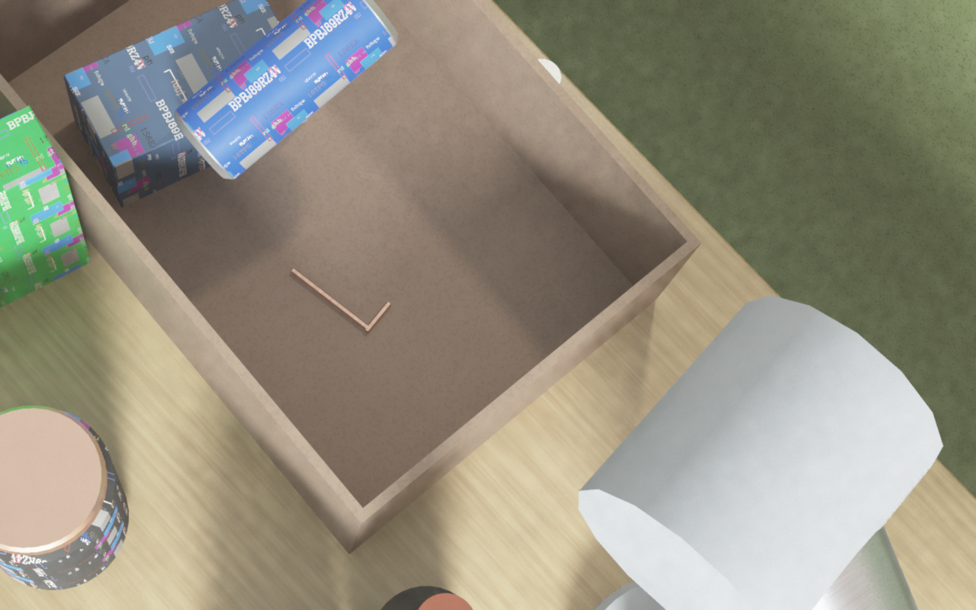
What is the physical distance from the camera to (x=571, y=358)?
1028 mm

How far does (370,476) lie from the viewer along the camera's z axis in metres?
1.063

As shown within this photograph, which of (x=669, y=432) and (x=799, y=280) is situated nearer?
(x=669, y=432)

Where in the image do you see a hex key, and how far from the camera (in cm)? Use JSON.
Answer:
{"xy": [341, 307], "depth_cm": 108.7}

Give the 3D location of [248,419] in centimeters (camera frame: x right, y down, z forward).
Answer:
(-14.3, 6.9, 102.5)

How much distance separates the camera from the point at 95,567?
0.994 meters

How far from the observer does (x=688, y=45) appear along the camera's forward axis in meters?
1.584

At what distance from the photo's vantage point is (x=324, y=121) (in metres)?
1.125

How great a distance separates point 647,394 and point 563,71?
786 millimetres

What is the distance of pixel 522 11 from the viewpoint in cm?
180.6

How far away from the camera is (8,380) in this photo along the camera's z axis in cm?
105.3

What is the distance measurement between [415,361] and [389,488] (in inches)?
6.20

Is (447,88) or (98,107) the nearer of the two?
(98,107)

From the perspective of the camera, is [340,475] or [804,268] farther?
[804,268]

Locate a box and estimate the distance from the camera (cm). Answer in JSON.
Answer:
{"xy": [150, 92], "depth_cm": 103.8}

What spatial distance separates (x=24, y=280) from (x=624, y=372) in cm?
38.1

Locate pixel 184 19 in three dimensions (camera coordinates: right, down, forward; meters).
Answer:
(-0.201, -0.189, 1.132)

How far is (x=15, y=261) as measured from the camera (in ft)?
3.300

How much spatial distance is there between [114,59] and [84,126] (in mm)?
51
